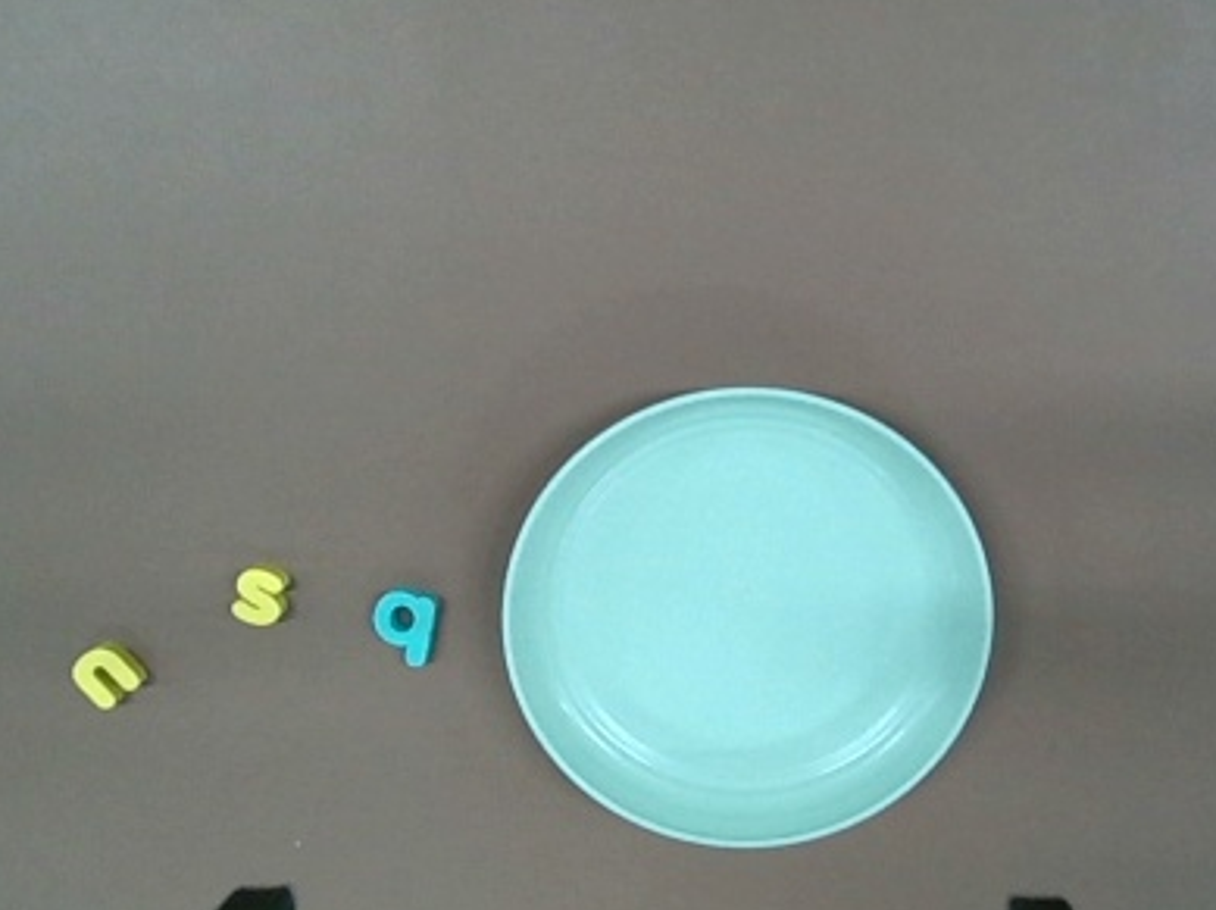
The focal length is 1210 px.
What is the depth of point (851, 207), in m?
0.47
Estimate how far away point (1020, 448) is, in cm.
49.9
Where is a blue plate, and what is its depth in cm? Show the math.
Position in the image: (751, 580)
Opposite edges: (504, 617), (989, 617)
Size in the image = 989 - 504 = 485 px
Actual size: about 19.7 cm
Distance from the camera = focal length * actual size / size in the image = 1210 * 19.7 / 485 = 49.1 cm
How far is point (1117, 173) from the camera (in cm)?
47.2
